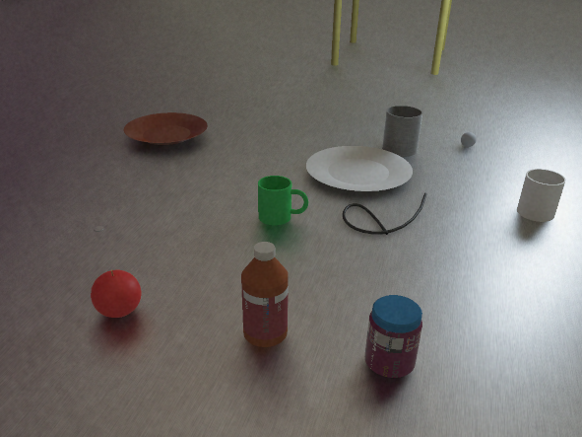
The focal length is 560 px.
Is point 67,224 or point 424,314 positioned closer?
point 424,314

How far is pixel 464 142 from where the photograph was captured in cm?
150.4

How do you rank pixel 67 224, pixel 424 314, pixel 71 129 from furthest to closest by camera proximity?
1. pixel 71 129
2. pixel 67 224
3. pixel 424 314

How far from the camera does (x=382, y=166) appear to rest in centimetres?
140.0

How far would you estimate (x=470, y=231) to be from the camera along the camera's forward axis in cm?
114.6

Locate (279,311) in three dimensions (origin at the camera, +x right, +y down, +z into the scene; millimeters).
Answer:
(-17, 136, 819)

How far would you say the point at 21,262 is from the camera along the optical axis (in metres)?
1.025

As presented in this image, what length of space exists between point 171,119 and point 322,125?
43.4 centimetres

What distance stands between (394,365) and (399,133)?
79.0 centimetres

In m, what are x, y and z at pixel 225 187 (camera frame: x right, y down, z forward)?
(-0.151, -0.070, 1.295)

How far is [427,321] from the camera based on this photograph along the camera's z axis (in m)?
0.902

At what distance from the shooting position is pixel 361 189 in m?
1.265

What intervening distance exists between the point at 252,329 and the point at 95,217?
1.687 ft

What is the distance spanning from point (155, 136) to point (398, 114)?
657 mm

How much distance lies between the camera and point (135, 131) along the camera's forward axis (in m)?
1.551

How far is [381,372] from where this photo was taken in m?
0.787

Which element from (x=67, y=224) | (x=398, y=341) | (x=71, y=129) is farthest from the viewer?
(x=71, y=129)

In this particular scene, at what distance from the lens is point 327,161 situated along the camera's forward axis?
4.629ft

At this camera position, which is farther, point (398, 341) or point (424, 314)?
point (424, 314)

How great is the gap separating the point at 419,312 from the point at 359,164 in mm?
693

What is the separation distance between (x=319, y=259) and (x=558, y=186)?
0.518m

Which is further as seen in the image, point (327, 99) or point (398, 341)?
point (327, 99)

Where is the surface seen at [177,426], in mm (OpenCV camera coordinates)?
(-146, 268, 714)
